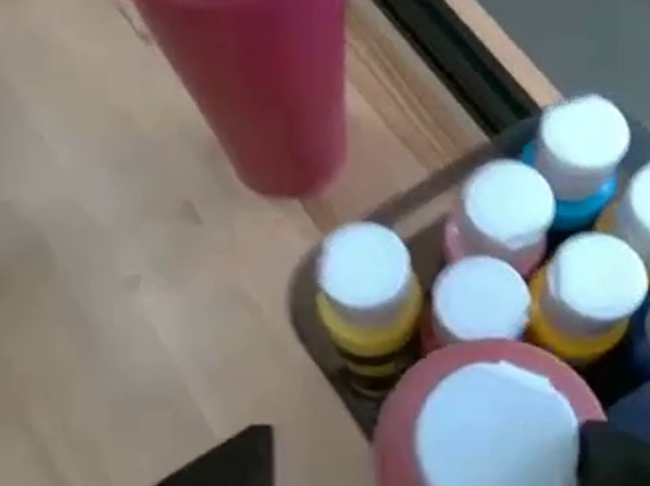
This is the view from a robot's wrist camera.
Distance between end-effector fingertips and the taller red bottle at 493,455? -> ~0.4 in
